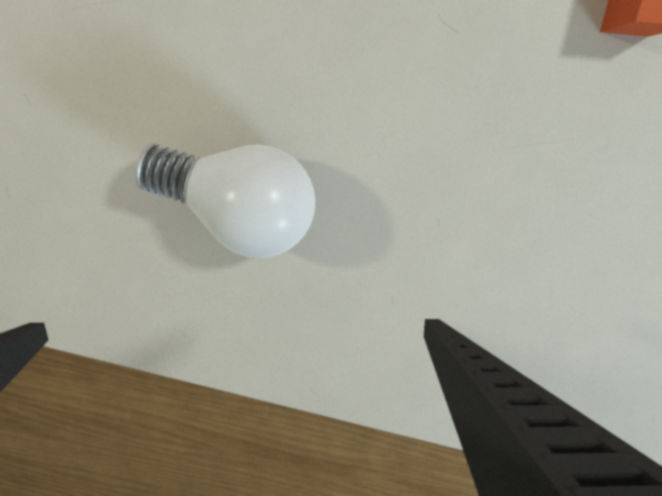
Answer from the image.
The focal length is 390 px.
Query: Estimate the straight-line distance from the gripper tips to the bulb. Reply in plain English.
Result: Estimated at 8.2 centimetres.
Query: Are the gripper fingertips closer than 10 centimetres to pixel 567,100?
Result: no
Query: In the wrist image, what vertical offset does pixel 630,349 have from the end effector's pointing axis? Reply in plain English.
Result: Shift 9.2 centimetres down to line up.
